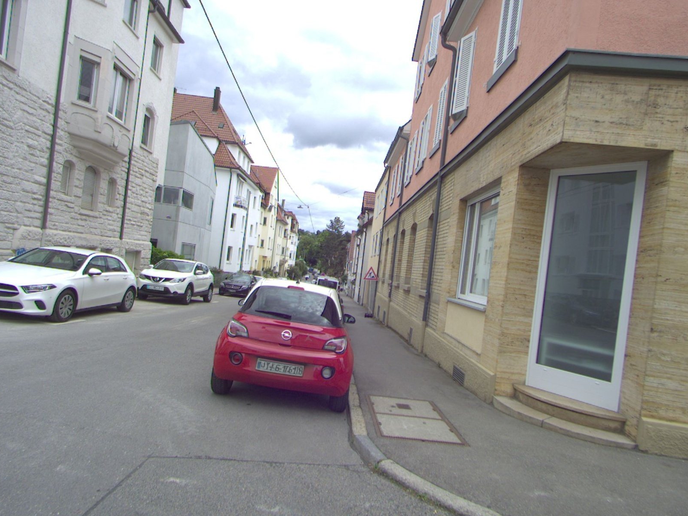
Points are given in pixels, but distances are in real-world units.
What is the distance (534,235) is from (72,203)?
46.8 ft

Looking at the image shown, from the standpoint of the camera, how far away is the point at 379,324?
62.0 ft

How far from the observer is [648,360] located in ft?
15.4

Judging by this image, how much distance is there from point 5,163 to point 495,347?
12.7 metres

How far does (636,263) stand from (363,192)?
1464 inches

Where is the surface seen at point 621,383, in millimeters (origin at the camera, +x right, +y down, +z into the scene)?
(3269, 1432, 5099)

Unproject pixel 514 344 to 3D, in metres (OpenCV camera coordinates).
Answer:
(2.32, 1.14, 5.86)

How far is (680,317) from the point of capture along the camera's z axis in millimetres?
4636

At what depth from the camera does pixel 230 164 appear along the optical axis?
4070 cm

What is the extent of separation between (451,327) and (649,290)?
3.93 metres

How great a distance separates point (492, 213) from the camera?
7.86 metres

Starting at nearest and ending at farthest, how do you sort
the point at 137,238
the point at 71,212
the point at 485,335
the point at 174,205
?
the point at 485,335 < the point at 71,212 < the point at 137,238 < the point at 174,205

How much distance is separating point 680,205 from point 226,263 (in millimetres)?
39507

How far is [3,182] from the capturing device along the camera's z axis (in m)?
11.0

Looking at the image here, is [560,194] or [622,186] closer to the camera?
[622,186]

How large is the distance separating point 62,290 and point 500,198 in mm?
8097

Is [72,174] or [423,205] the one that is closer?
[423,205]

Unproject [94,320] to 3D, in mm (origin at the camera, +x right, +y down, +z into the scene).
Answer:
(-5321, 1297, 8832)

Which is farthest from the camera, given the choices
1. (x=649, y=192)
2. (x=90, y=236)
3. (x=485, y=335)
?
(x=90, y=236)

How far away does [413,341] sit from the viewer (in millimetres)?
11594

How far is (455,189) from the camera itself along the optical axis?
9.33 metres

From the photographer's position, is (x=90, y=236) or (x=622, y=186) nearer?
(x=622, y=186)

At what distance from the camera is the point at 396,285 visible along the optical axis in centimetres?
1618
